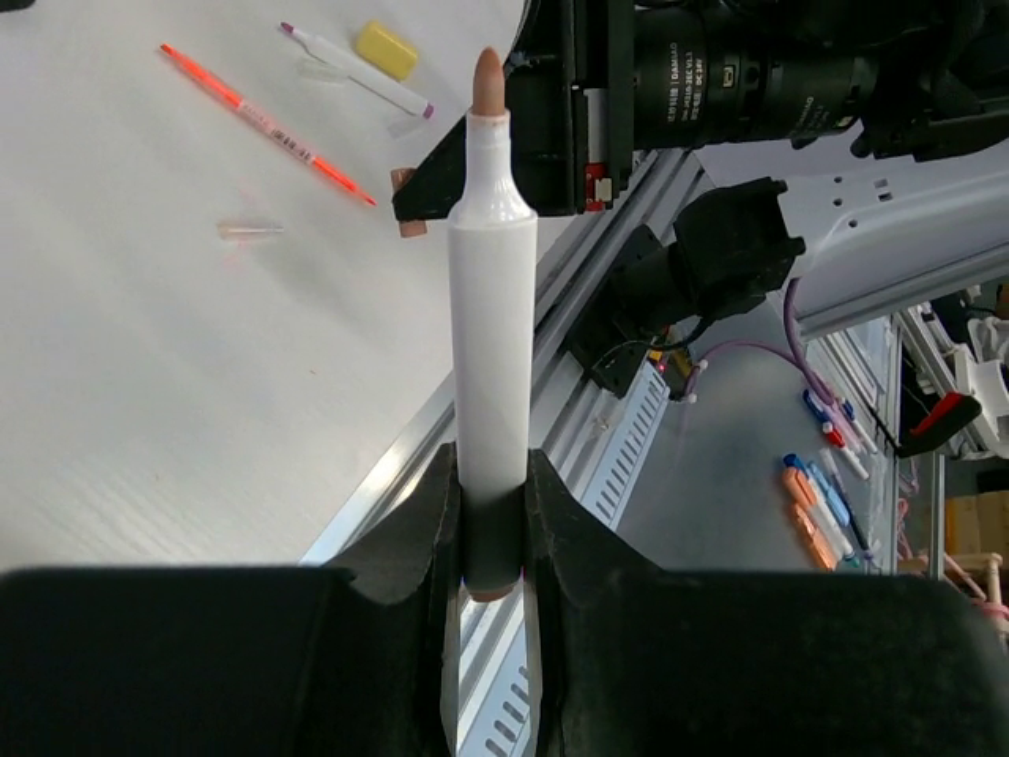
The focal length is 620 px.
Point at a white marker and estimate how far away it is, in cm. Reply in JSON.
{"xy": [492, 224], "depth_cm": 8.4}
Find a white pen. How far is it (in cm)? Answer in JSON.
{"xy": [317, 46], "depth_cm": 39.7}
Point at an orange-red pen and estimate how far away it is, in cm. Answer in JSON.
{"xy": [226, 95], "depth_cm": 34.3}
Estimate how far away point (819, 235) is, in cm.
41.3
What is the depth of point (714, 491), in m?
0.560
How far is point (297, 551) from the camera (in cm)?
30.0
